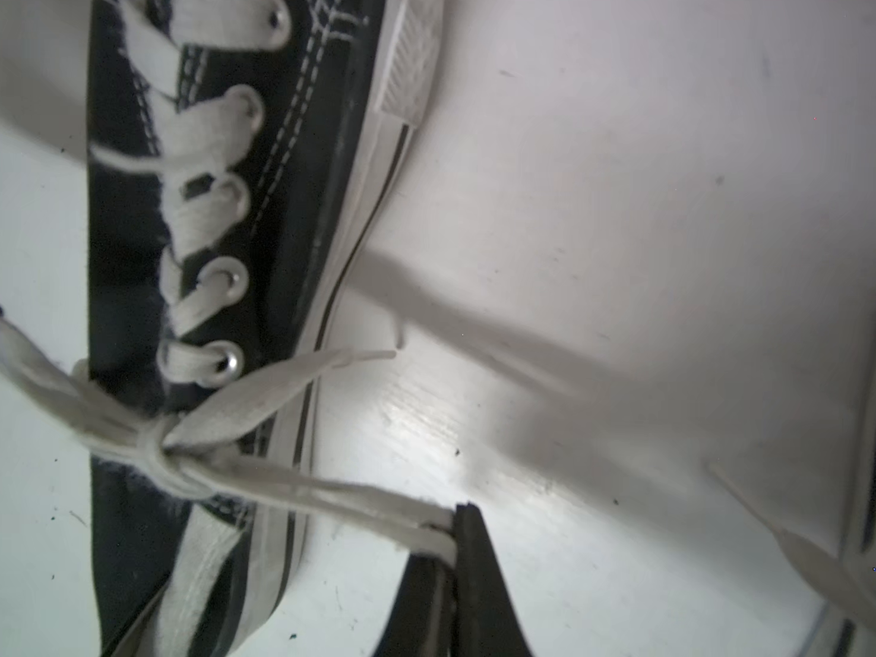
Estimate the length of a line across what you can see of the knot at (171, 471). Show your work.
Real span ≈ 1.8 cm
Opposite edges: (149, 424), (185, 499)
Apparent span = √((185 − 149)² + (499 − 424)²) = 83 px
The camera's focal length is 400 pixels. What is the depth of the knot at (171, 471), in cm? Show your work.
Depth = focal length × real span / apparent span = 400 × 1.8 / 83 = 8.7 cm
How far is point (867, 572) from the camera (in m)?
0.086
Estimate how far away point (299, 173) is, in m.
0.085
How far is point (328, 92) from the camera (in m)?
0.080
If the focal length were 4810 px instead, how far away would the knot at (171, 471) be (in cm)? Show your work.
Depth = focal length × real span / apparent span = 4810 × 1.8 / 83 = 104.3 cm
